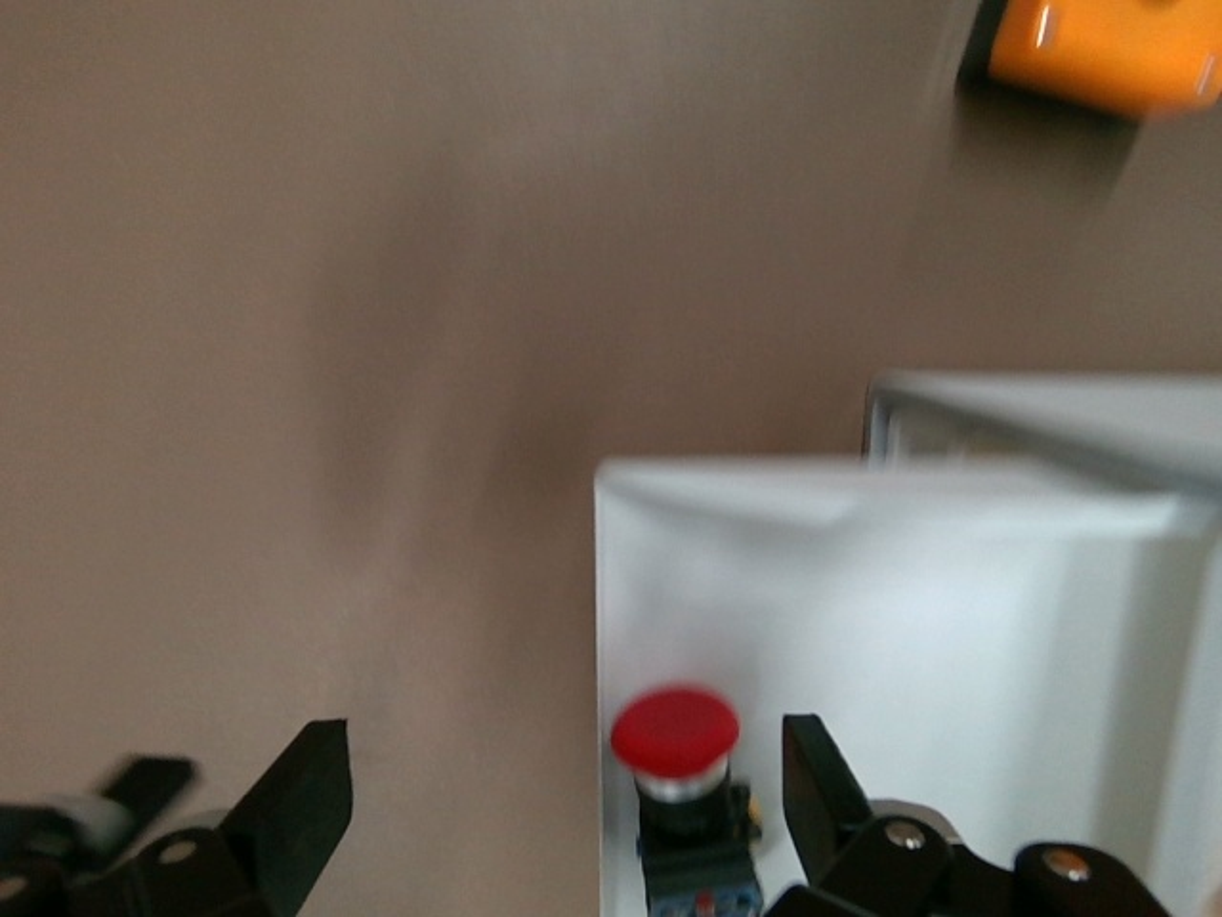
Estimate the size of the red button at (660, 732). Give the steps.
True size ≈ 4.0 cm
Edges: (610, 732), (739, 732)
Size in pixels = 739 − 610 = 129 px
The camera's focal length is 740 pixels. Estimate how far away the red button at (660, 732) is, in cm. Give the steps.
Distance from the camera = focal length × true size / size in pixels = 740 × 4.0 / 129 = 22.9 cm
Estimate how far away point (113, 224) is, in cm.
34.9
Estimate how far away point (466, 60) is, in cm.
33.2
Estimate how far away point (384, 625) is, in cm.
39.9
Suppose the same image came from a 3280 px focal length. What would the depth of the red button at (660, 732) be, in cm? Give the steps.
Distance from the camera = focal length × true size / size in pixels = 3280 × 4.0 / 129 = 101.7 cm
